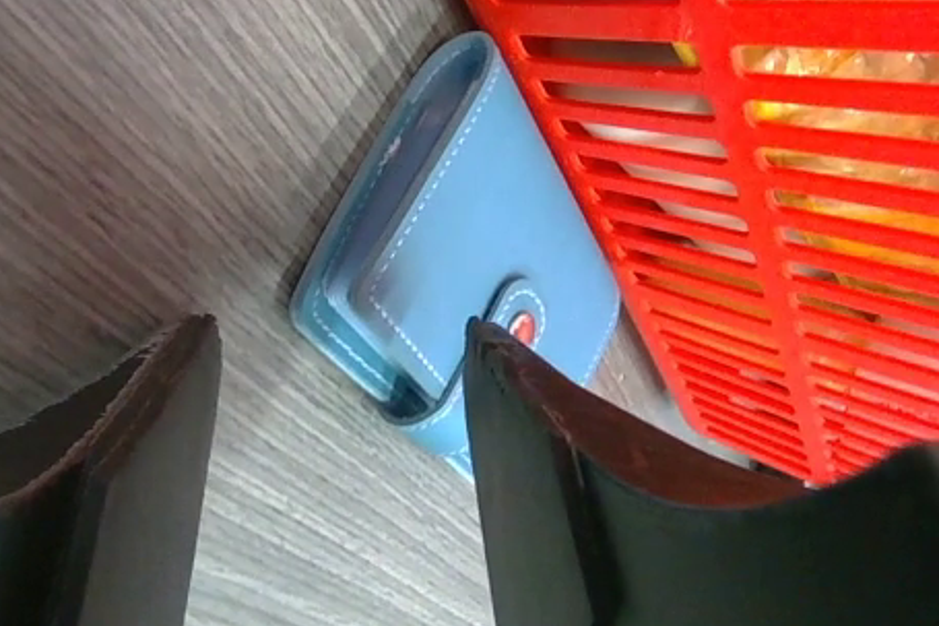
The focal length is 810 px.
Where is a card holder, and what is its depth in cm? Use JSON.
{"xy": [457, 224], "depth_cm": 17.3}
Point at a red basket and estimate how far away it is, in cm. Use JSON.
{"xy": [810, 368], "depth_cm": 23.2}
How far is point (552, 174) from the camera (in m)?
0.200
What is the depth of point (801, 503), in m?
0.042
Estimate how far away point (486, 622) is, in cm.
26.1
